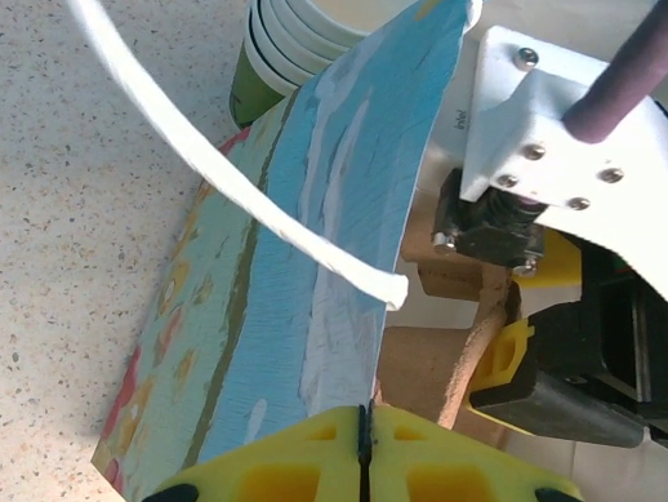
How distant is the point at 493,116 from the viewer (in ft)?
0.343

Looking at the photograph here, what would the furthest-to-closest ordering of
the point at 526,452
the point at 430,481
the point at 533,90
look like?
the point at 526,452 > the point at 533,90 > the point at 430,481

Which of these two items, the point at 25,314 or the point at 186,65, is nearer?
the point at 25,314

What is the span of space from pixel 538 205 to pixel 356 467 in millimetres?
66

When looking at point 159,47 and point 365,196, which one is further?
point 159,47

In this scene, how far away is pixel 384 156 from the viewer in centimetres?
10.7

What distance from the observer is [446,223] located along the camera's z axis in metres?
0.116

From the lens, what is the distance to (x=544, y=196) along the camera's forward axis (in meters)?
0.100

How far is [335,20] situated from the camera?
9.93 inches

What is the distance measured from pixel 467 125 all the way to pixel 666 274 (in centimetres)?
5.6

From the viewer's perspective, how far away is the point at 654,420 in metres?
0.113

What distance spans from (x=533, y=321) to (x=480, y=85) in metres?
0.075

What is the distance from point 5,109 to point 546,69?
14.06 inches

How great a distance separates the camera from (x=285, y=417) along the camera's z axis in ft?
0.392

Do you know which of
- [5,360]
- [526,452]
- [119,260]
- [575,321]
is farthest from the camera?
[119,260]

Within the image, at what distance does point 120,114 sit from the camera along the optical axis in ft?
1.225

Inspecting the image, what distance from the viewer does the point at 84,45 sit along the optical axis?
1.235 feet

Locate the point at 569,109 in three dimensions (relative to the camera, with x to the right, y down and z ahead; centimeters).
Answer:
(4.5, -2.7, 9.3)

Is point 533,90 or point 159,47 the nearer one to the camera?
point 533,90

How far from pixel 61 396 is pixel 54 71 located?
8.82 inches

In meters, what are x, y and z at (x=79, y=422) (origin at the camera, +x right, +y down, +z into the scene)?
(-0.155, 0.105, 0.312)

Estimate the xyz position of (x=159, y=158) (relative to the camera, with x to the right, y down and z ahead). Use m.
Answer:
(-0.129, -0.069, 0.376)

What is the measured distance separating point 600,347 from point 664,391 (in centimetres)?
1.7
